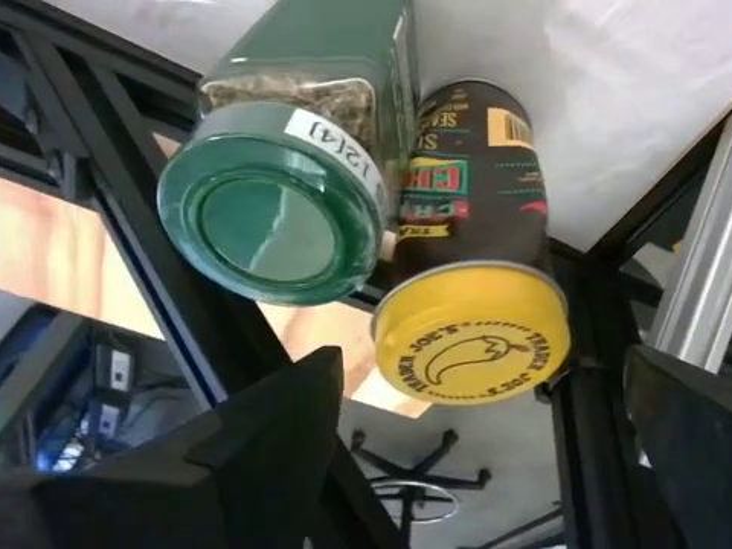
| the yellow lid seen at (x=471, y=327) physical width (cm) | 4.6 |
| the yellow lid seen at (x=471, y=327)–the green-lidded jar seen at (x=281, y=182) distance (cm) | 5.1 |
